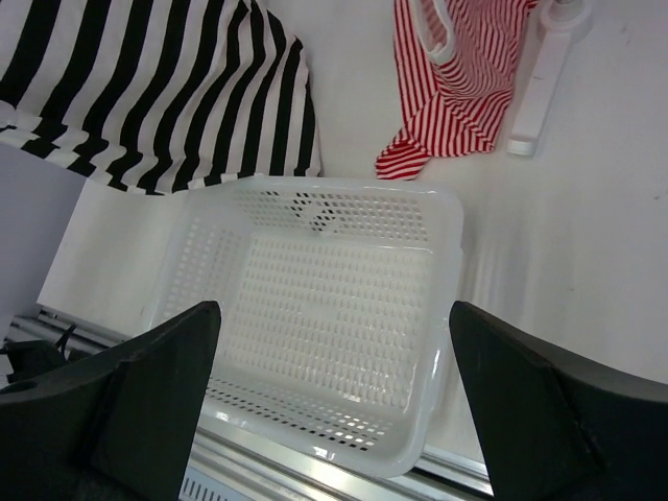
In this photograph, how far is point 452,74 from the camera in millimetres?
341

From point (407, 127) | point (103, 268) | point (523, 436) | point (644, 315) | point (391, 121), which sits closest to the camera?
point (523, 436)

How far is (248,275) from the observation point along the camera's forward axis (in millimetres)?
573

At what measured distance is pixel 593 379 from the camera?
7.5cm

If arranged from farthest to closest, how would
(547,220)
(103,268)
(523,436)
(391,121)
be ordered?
(103,268) → (391,121) → (547,220) → (523,436)

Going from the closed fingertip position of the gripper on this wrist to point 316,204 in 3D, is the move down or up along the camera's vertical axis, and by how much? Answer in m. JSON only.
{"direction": "up", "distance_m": 0.078}

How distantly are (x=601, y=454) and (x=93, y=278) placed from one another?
2.624 feet

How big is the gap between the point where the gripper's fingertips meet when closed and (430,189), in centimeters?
26.4

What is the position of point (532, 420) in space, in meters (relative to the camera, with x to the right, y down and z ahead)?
(0.042, 0.036, 0.087)

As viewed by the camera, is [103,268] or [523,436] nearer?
[523,436]

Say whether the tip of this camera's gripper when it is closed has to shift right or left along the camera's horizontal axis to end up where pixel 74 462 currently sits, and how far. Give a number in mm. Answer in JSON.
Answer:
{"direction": "left", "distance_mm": 42}

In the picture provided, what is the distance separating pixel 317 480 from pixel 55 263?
2.122 ft

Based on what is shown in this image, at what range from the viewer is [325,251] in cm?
53.3

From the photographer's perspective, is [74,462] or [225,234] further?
[225,234]

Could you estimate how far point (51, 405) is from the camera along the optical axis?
62 mm

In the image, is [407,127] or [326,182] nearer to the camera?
[326,182]

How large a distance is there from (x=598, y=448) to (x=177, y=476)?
102mm

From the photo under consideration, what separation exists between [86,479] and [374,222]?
0.409 meters

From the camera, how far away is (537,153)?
45.4 centimetres

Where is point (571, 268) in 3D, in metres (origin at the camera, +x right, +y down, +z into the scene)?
(0.235, 0.014, 0.408)

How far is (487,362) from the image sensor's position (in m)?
0.112

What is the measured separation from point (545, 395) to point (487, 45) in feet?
1.338

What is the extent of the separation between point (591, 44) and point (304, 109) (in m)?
0.361

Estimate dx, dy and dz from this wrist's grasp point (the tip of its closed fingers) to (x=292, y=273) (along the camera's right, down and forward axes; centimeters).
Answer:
(-5.9, 0.6, 39.5)

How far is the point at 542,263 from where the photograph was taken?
42.1 centimetres

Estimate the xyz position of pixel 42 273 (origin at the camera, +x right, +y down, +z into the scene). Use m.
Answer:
(-0.590, 0.038, 0.805)

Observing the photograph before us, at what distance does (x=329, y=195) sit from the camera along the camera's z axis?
447 millimetres
